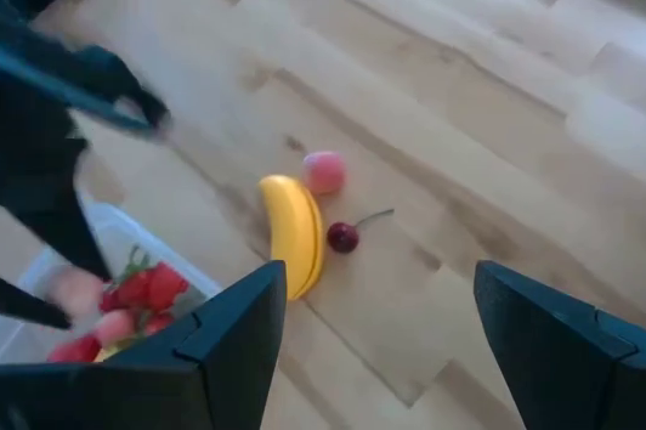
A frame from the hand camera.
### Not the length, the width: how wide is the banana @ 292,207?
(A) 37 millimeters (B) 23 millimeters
(A) 37 millimeters

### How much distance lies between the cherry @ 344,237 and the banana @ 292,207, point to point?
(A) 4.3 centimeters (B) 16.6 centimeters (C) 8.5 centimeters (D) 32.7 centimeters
(A) 4.3 centimeters

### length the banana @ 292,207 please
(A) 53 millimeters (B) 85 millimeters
(B) 85 millimeters

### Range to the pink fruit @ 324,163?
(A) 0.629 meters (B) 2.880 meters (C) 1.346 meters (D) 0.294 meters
(D) 0.294 meters

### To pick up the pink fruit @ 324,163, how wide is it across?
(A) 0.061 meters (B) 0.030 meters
(B) 0.030 meters

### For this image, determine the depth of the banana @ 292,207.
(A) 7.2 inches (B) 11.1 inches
(B) 11.1 inches

